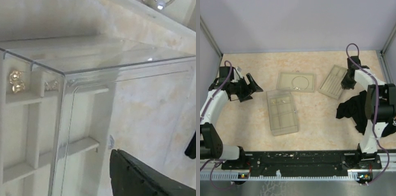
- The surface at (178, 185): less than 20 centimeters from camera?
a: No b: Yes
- b
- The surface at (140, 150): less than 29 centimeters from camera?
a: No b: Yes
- a
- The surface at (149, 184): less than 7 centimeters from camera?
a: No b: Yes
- a
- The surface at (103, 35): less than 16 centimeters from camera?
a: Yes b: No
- b
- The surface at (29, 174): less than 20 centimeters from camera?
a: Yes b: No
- b
